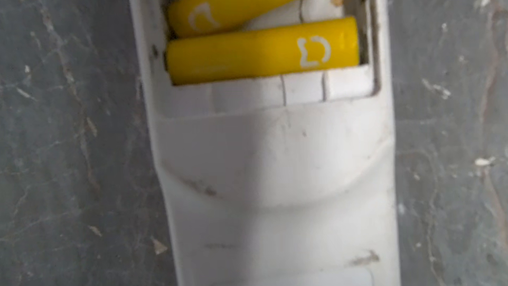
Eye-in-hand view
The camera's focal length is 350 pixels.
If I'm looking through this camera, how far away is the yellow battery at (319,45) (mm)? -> 75 mm
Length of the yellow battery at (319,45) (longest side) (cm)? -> 4.1 cm
